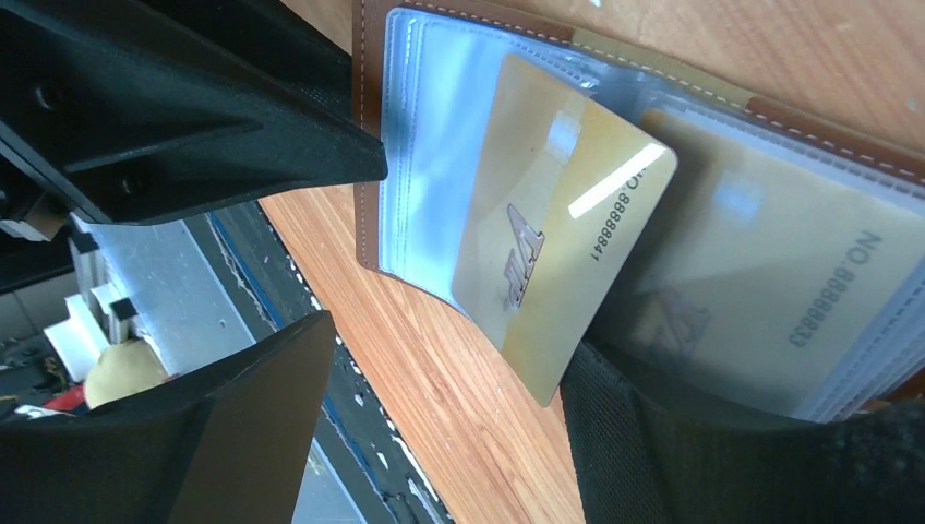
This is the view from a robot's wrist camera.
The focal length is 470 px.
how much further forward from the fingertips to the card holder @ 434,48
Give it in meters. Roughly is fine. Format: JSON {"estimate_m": 0.04}
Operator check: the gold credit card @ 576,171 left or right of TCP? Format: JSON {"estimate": "right"}
